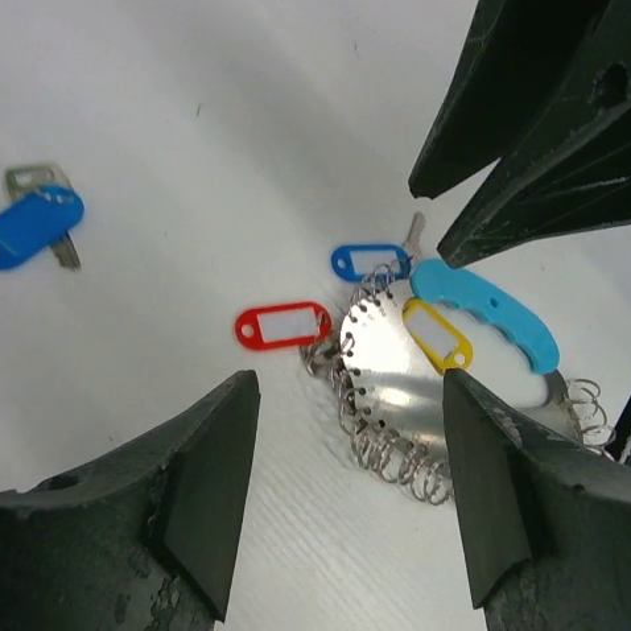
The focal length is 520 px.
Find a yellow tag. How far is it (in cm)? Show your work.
Position in the image: (444, 343)
Edges: (403, 306), (465, 367)
Apparent span = √((465 - 403)² + (367 - 306)²) = 87 px
True span ≈ 4.7 cm
Distance = focal length × true span / apparent span = 520 × 4.7 / 87 = 28.1 cm
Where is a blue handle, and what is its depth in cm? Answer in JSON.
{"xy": [434, 281], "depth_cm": 29.4}
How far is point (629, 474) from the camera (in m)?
0.08
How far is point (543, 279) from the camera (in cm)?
35.6
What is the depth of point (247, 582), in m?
0.20
